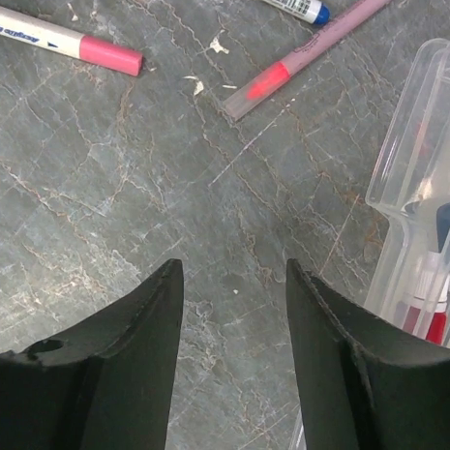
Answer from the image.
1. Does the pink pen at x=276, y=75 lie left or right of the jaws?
right
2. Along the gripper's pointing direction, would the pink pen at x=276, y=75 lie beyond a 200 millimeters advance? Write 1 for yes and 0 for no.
0
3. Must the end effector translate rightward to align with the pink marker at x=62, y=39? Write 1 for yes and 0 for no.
0
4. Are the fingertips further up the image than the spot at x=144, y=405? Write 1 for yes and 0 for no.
1
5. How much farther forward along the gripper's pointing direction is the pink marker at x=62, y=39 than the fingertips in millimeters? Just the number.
120
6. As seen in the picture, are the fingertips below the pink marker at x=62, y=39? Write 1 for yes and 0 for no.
1
